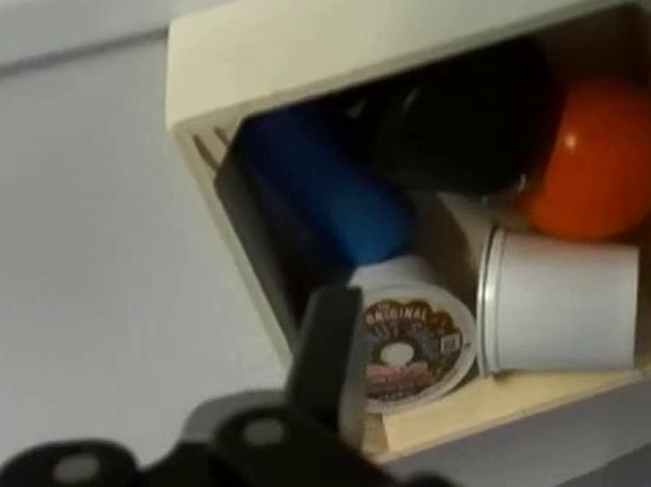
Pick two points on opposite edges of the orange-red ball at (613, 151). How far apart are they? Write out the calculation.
Actual size ≈ 4.9 cm
Opposite edges: (580, 241), (638, 84)
Size in pixels = √((638 - 580)² + (241 - 84)²) = 167 px
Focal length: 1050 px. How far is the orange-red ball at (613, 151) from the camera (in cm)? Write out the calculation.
Distance from the camera = focal length × actual size / size in pixels = 1050 × 4.9 / 167 = 30.8 cm
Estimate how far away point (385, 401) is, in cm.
32.2
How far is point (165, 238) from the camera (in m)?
0.33
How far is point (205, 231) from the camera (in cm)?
32.4
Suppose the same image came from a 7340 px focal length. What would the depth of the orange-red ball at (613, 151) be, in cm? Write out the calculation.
Distance from the camera = focal length × actual size / size in pixels = 7340 × 4.9 / 167 = 215.4 cm
